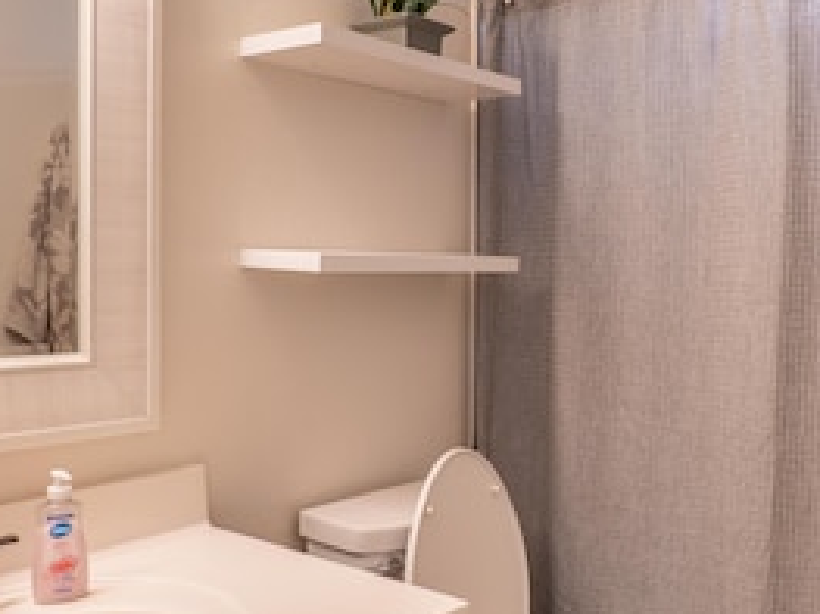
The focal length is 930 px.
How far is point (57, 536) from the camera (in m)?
1.22
